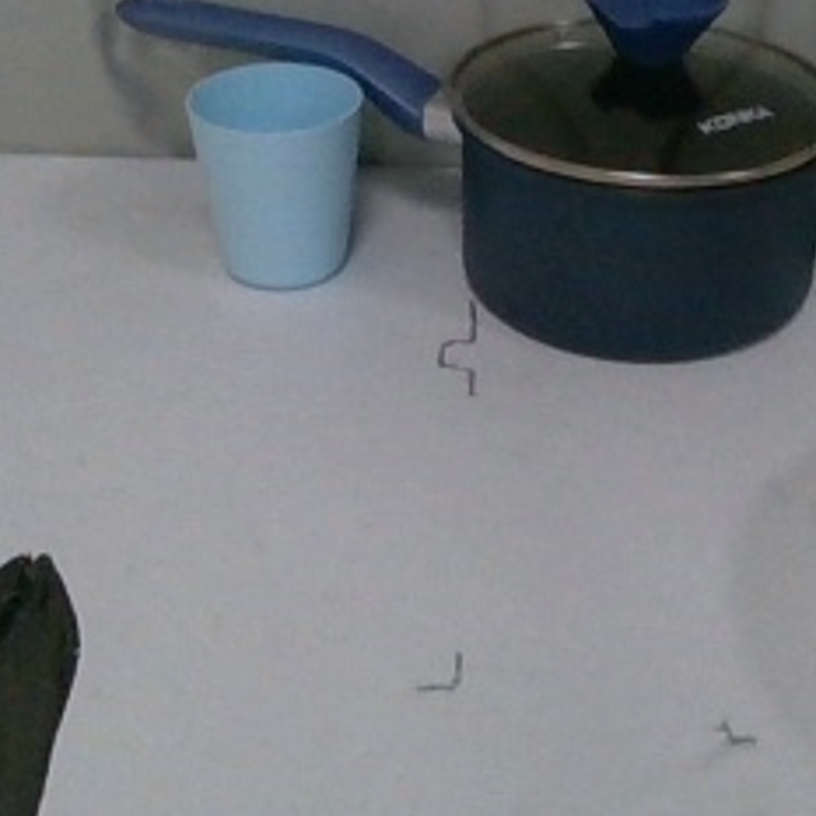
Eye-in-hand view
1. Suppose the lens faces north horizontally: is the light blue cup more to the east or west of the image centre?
West
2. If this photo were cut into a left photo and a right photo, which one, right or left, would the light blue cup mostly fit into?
Left
